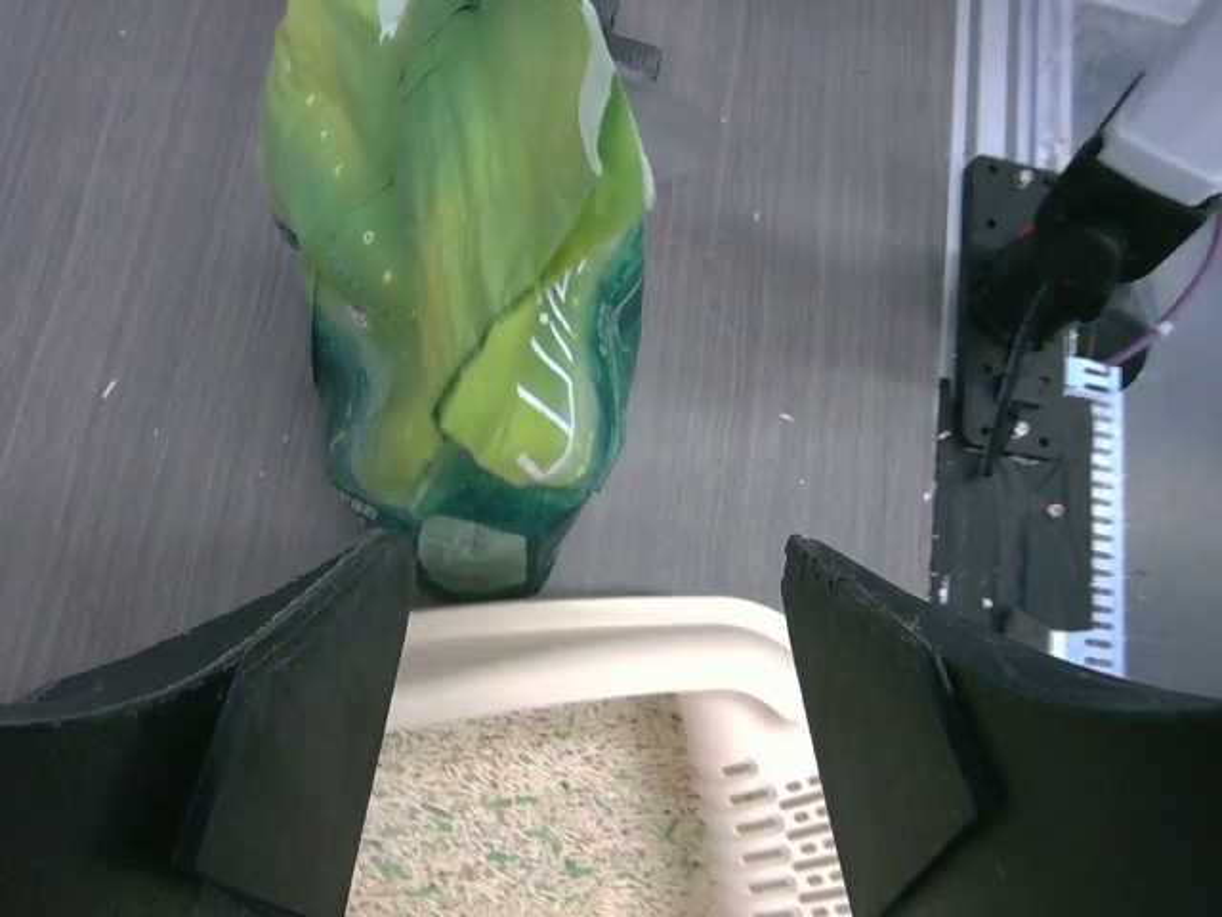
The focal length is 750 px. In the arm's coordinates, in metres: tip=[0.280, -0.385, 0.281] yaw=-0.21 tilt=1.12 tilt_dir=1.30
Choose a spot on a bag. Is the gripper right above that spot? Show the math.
Bag: at (470, 270)
Going straight down, the gripper lands at: (546, 601)
Gap right in the picture ≈ -0.028 m
Gap up in the picture ≈ 0.071 m
Picture right, in the arm's axes = (cos(yaw), sin(yaw)) = (cos(-0.21), sin(-0.21)) = (0.978, -0.208)
Picture up, in the arm's axes = (-sin(yaw), cos(yaw)) = (0.208, 0.978)
Move = gap right * picture right + gap up * picture up = -0.028 * (0.978, -0.208) + 0.071 * (0.208, 0.978) = (-0.013, 0.075) m
Target = tip + move = (0.280, -0.385) + (-0.013, 0.075) = (0.267, -0.310) m
Distance to move = sqrt((-0.013)^2 + 0.075^2) = 0.076 m
Lined up (within 0.02 m)? 0.076 >= 0.02, so no
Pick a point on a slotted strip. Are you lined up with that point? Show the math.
Slotted strip: at (1106, 501)
Going straight down, the gripper lands at: (546, 601)
Gap right in the picture ≈ 0.356 m
Gap up in the picture ≈ 0.069 m
Picture right, in the arm's axes = (cos(yaw), sin(yaw)) = (cos(-0.21), sin(-0.21)) = (0.978, -0.208)
Picture up, in the arm's axes = (-sin(yaw), cos(yaw)) = (0.208, 0.978)
Move = gap right * picture right + gap up * picture up = 0.356 * (0.978, -0.208) + 0.069 * (0.208, 0.978) = (0.363, -0.007) m
Target = tip + move = (0.280, -0.385) + (0.363, -0.007) = (0.643, -0.392) m
Distance to move = sqrt(0.363^2 + (-0.007)^2) = 0.363 m
Lined up (within 0.02 m)? 0.363 >= 0.02, so no
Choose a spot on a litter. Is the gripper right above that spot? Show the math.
Litter: at (535, 803)
Going straight down, the gripper lands at: (546, 601)
Gap right in the picture ≈ 0.001 m
Gap up in the picture ≈ -0.095 m
Picture right, in the arm's axes = (cos(yaw), sin(yaw)) = (cos(-0.21), sin(-0.21)) = (0.978, -0.208)
Picture up, in the arm's axes = (-sin(yaw), cos(yaw)) = (0.208, 0.978)
Move = gap right * picture right + gap up * picture up = 0.001 * (0.978, -0.208) + (-0.095) * (0.208, 0.978) = (-0.019, -0.093) m
Target = tip + move = (0.280, -0.385) + (-0.019, -0.093) = (0.261, -0.478) m
Distance to move = sqrt((-0.019)^2 + (-0.093)^2) = 0.095 m
Lined up (within 0.02 m)? 0.095 >= 0.02, so no
